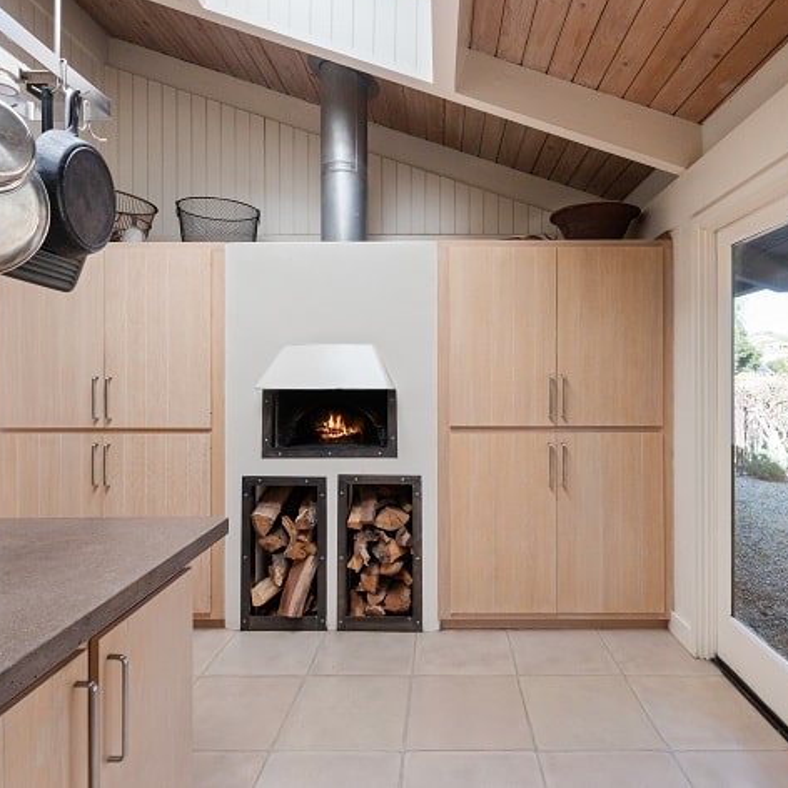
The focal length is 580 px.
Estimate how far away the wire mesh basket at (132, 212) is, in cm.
319.5
